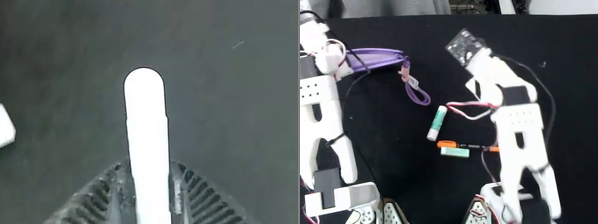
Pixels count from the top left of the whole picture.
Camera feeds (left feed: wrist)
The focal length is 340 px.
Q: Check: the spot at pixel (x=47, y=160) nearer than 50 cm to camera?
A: yes
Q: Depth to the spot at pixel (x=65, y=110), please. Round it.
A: 26 cm
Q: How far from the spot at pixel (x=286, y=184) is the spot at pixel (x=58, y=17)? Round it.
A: 25 cm
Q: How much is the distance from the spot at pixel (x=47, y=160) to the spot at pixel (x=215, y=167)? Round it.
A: 14 cm
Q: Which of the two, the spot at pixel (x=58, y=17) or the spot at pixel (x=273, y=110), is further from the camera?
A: the spot at pixel (x=273, y=110)
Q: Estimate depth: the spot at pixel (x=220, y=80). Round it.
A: 30 cm
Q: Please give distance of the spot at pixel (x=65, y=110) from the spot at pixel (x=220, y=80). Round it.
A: 14 cm
